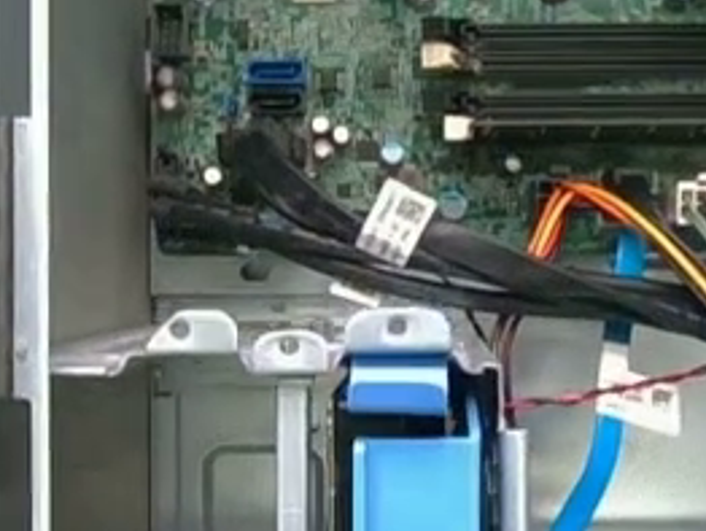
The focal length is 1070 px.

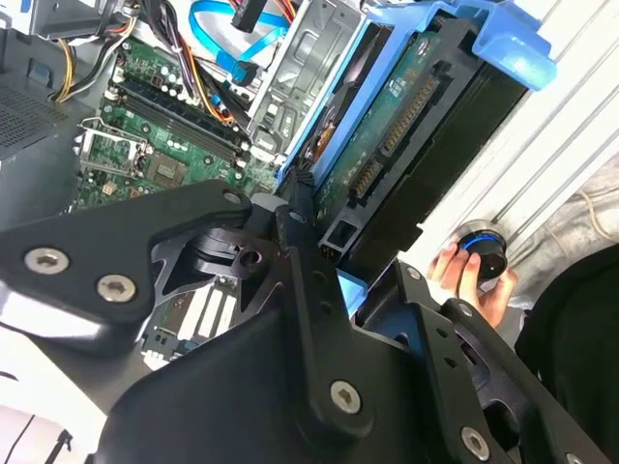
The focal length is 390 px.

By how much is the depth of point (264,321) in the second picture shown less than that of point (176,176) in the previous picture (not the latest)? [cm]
24.1 centimeters.
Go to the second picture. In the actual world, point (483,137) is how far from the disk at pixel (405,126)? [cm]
2.1 centimeters.
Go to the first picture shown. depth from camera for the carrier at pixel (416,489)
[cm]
17.8 centimeters.
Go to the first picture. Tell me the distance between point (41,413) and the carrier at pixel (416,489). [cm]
6.2 centimeters.
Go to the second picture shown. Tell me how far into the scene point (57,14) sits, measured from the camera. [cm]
26.8 centimeters.
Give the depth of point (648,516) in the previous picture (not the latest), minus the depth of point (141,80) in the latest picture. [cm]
-6.8 centimeters.
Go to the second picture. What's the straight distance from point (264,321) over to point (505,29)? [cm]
8.5 centimeters.
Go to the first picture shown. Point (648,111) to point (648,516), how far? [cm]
12.7 centimeters.
